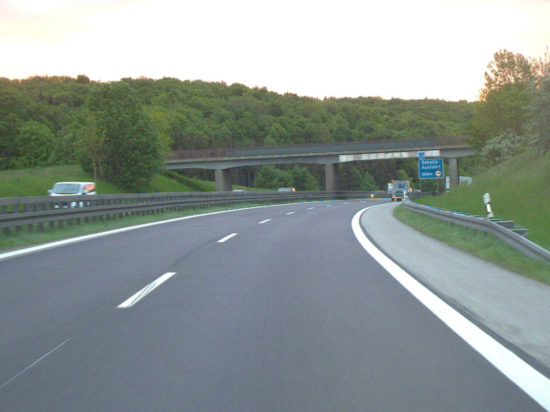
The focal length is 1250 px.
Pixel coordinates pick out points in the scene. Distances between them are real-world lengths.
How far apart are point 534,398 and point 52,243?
21905mm

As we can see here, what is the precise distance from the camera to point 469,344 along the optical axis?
39.9ft

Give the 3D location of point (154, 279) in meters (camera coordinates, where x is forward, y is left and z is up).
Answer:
(19.58, 1.88, -1.14)

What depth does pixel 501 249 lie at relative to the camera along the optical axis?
2631cm

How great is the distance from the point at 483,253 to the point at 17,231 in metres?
11.8

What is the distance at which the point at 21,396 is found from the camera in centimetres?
901

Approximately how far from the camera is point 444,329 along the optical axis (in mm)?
13365

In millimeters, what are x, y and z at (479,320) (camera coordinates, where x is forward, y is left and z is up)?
(14186, -2324, -1287)

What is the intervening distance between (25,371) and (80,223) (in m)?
29.8

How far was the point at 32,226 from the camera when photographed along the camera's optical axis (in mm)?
33076

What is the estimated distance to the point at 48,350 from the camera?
37.8ft

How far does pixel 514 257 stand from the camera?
2436 cm

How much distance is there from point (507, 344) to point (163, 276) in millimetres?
9373

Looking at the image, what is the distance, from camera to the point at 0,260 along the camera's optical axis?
78.9ft

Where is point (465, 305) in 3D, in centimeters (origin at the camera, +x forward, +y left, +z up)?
(1589, -242, -126)

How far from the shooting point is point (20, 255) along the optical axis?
25621 mm
